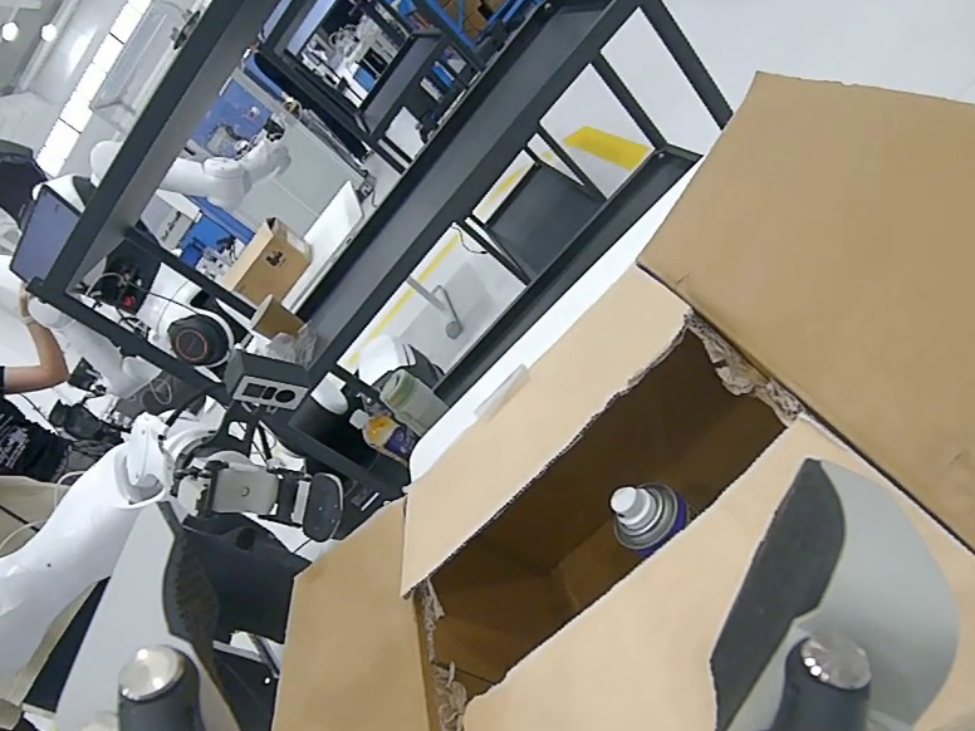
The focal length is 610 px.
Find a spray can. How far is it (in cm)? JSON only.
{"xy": [645, 513], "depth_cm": 31.6}
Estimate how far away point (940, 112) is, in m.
0.220
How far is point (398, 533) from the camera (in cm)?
41.5
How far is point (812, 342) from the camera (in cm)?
24.3
